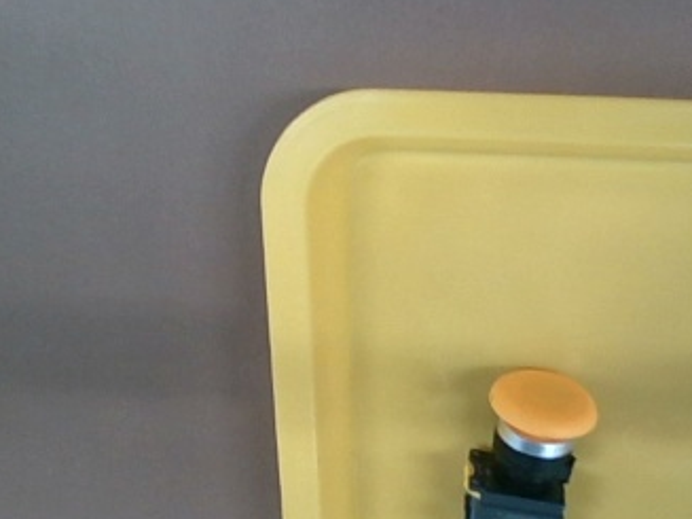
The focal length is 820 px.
(1) Camera-to-spot at column 407, row 515 range?
Solution: Estimated at 32.8 cm.
(2) Let me know whether the spot at column 113, row 382 is farther from the camera than 60 cm.
Solution: No
(3) Which is farther from the spot the photo was taken from, the spot at column 134, row 414 or the spot at column 527, row 464?
Solution: Looks like the spot at column 134, row 414.
(4) What depth does the camera see the spot at column 195, row 477 at?
Solution: Approximately 33.5 cm.
(5) Estimate, in the real 3D scene, the distance from the spot at column 134, row 227 to the spot at column 195, row 477.
Solution: Roughly 10.5 cm.
(6) What is the depth value of the spot at column 197, row 102?
Solution: Roughly 28.7 cm from the viewpoint.
(7) what depth is the spot at column 134, row 227 at
Solution: The camera is 30.4 cm from the spot at column 134, row 227.
